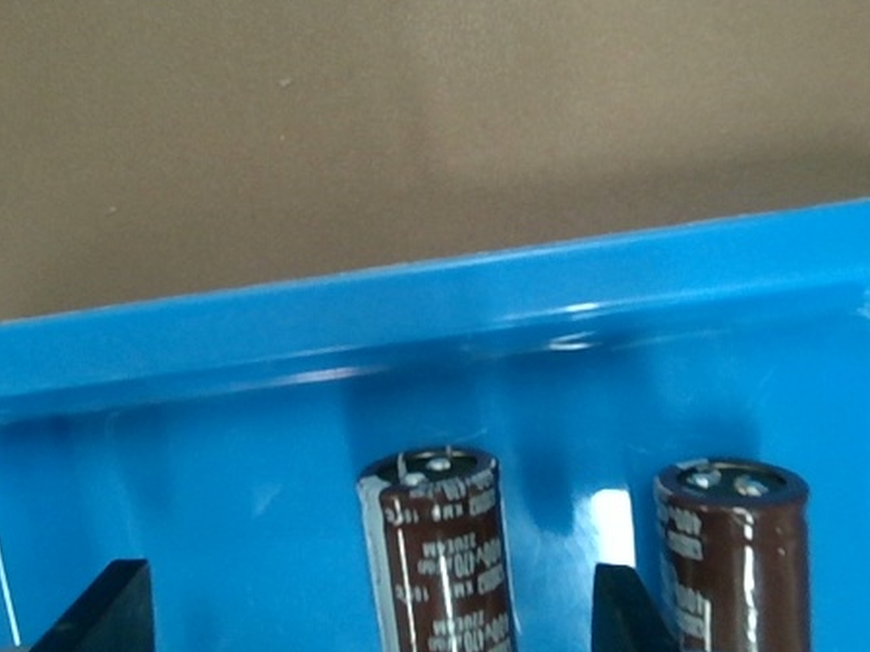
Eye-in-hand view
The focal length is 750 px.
[request] Tell me where the dark brown capacitor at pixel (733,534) is, measured from the fingertips: x, y, z in centimeters, camera axes x right, y down, z forward.
[reply] 7.1, -2.1, -2.0
